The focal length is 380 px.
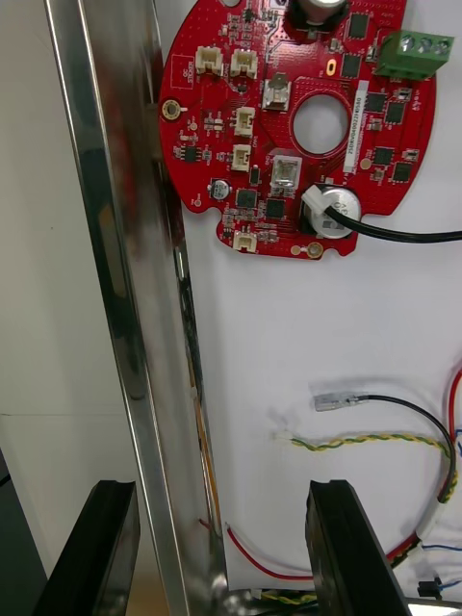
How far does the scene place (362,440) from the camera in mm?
166

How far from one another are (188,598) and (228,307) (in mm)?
142

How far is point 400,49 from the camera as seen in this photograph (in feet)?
0.344

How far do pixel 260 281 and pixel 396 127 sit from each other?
0.070 metres

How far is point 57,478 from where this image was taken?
0.208m

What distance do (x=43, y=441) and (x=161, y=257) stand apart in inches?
5.12

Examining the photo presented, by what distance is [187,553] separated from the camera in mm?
174

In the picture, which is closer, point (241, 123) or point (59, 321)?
point (241, 123)

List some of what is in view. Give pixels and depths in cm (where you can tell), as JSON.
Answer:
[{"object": "red circuit board", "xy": [297, 124], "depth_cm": 12.9}, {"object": "yellow twisted cable", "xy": [383, 438]}, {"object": "metal tray", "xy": [107, 241], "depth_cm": 12.3}, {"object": "black cable", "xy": [403, 402]}]

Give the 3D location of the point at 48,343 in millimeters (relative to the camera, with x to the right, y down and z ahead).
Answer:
(-82, 17, 178)

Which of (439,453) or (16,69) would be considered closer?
(16,69)

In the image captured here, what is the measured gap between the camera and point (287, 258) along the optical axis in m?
0.146

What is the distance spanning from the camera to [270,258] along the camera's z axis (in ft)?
0.482

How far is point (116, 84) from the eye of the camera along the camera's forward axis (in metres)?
0.115

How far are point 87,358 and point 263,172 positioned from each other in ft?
0.377

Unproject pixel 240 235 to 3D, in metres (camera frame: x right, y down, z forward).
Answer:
(0.006, -0.025, 0.132)

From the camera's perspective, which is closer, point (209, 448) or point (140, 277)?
point (140, 277)

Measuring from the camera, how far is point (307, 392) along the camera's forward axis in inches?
6.42
